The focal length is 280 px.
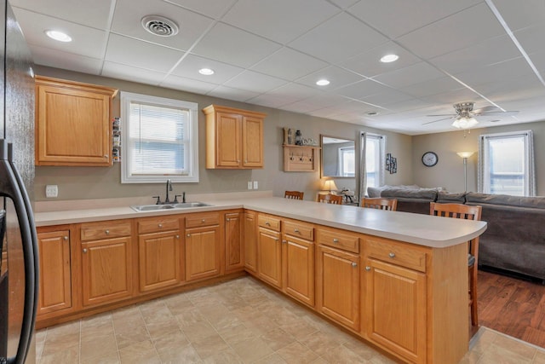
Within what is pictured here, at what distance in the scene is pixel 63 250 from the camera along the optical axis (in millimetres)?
2402

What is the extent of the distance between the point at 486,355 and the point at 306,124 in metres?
4.09

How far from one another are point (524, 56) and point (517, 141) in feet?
15.8

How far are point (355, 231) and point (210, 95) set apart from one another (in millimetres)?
2905

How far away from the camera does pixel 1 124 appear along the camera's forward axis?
0.80 meters

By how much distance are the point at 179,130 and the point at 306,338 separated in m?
2.92

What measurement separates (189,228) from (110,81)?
1.93 meters

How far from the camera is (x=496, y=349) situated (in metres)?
2.03

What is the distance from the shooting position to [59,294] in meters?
2.39

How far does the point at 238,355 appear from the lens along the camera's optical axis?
2035 mm

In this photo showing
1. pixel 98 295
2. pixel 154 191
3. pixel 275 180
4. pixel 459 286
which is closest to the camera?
pixel 459 286

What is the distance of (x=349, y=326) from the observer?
214 centimetres

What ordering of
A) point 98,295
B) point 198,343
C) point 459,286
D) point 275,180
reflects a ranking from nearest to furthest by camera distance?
point 459,286
point 198,343
point 98,295
point 275,180

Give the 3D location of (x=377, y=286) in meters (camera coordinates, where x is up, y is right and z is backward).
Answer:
(-0.71, 0.72, -1.92)

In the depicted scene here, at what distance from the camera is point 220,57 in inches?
107

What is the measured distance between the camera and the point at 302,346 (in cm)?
213

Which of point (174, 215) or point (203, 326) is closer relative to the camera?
point (203, 326)

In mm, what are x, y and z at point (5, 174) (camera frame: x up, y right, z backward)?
(19, -655, -689)

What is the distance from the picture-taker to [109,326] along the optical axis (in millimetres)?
2430

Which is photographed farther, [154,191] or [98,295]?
[154,191]

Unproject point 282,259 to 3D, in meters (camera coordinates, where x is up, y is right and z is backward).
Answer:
(-0.78, 0.10, -2.82)

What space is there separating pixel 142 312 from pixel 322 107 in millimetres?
3835

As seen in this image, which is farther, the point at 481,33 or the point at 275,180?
the point at 275,180
